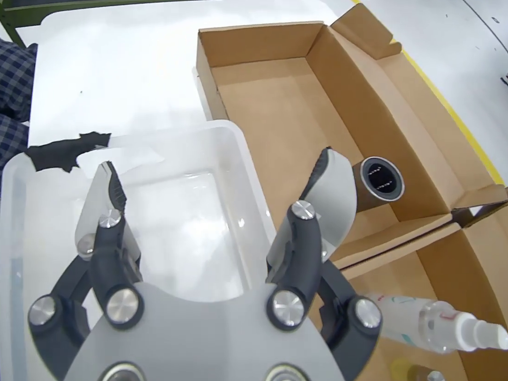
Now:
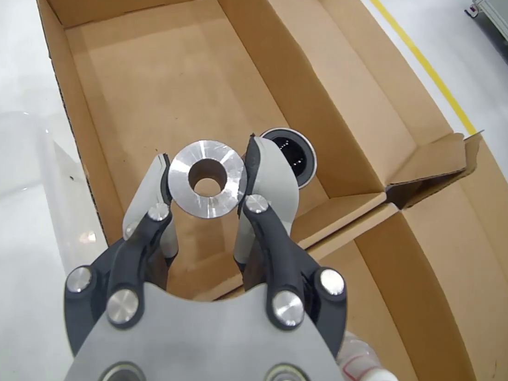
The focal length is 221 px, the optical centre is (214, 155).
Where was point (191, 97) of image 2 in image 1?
[290, 128]
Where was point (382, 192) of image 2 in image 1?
[448, 213]
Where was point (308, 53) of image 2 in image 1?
[388, 106]
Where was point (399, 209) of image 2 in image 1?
[461, 228]
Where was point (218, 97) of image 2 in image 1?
[309, 131]
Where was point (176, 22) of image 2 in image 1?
[277, 73]
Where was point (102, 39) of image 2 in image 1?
[225, 79]
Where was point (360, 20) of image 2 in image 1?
[414, 84]
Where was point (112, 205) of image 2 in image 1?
hidden
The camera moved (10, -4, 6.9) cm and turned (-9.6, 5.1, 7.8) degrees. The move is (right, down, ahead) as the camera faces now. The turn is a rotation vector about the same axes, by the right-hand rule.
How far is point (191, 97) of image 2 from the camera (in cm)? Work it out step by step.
Match in image 1: (290, 128)
Lens distortion: small
Corrected for the turn = (290, 128) rotated by (9.6, -5.1, -7.8) degrees = (264, 82)
Parallax in x = 264 − 191 = 73 px
Pixels from centre = 264 − 214 = 50 px
Depth = (focal length × move right − pixels from centre × move ahead) ÷ parallax = (221 × 10 − 50 × 6.9) ÷ 73 = (2210 − 345) ÷ 73 = 1865 ÷ 73 = 25.5 cm
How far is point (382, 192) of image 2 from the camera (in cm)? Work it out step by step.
Match in image 1: (448, 213)
Lens distortion: too large to triangulate
Estimated depth ≈ 17.6 cm
